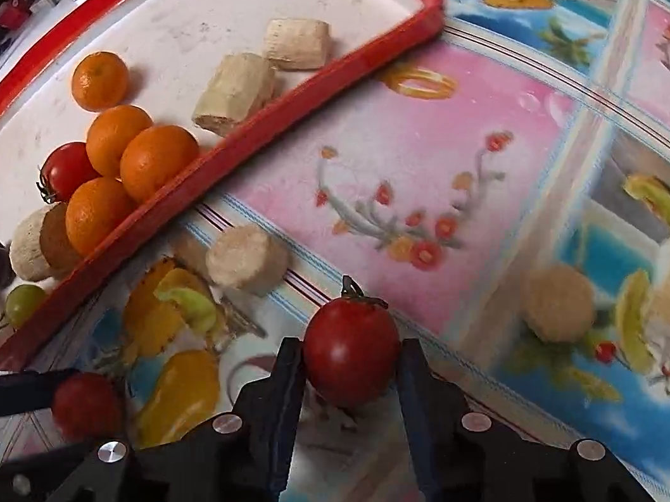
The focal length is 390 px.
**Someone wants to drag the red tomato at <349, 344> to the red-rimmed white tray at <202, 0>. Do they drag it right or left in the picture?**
left

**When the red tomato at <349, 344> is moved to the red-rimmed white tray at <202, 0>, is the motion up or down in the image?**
up

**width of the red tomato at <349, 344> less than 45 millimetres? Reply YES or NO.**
YES

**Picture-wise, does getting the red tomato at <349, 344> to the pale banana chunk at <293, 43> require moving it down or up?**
up

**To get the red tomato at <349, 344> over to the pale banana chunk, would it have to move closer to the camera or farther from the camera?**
farther

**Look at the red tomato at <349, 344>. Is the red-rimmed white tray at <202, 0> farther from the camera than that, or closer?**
farther

